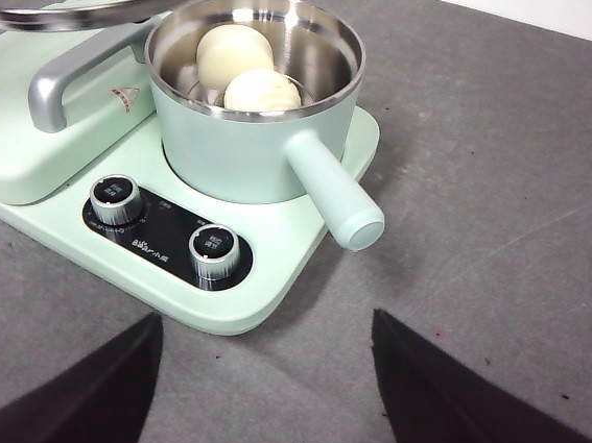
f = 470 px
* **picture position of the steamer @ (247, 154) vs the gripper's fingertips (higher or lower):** Higher
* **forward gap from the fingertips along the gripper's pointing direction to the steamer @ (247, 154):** 20.4 cm
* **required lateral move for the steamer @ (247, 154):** Left
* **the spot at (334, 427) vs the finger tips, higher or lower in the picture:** Lower
